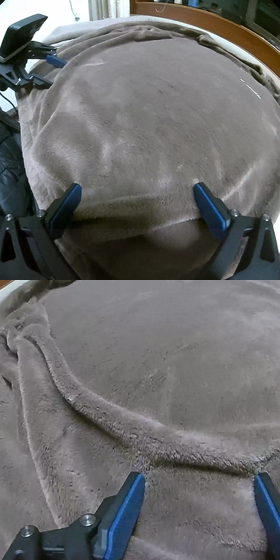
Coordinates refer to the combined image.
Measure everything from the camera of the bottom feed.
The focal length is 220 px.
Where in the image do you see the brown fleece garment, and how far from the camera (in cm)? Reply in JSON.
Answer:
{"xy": [195, 354], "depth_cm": 16.4}

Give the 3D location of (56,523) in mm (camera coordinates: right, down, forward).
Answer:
(-54, 61, 117)

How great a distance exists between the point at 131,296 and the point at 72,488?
232 millimetres

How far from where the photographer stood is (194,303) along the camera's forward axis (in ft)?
0.689

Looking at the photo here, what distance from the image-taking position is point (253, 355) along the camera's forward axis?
0.152m

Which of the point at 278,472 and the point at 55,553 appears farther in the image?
the point at 278,472

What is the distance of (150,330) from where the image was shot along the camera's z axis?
0.193 meters

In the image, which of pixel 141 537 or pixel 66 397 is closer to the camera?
pixel 141 537

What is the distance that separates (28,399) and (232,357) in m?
0.173

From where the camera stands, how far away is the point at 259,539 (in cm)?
8.4

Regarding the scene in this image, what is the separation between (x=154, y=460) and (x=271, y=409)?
80mm

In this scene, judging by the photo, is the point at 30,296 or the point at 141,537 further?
the point at 30,296

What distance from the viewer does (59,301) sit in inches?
11.75

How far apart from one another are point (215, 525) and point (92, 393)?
11.9 cm

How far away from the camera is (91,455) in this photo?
0.459 ft

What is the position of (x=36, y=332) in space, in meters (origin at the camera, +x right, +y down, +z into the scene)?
(-0.135, -0.103, 0.237)

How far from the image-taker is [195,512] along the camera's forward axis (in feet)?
0.338

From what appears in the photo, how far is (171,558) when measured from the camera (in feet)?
0.303
